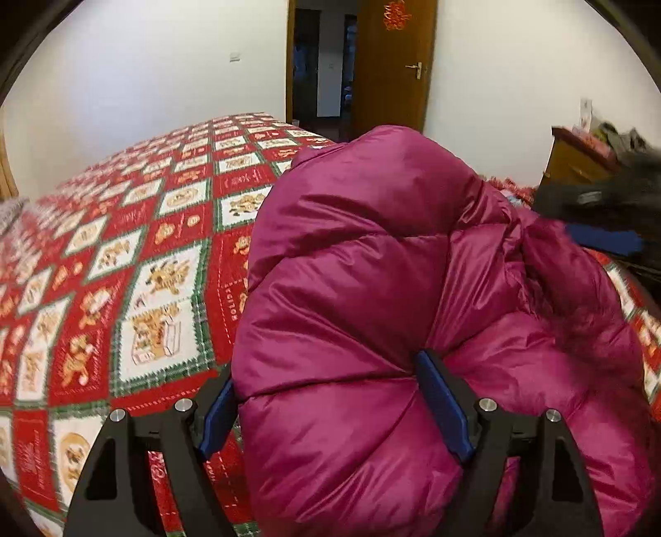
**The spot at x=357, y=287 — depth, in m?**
0.10 m.

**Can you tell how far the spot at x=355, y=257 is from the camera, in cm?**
10 cm.

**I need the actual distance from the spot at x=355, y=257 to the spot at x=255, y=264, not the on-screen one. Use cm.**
5 cm.

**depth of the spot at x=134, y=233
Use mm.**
260 mm.

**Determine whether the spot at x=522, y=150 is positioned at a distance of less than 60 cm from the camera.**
No.

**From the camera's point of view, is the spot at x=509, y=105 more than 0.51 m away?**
Yes.

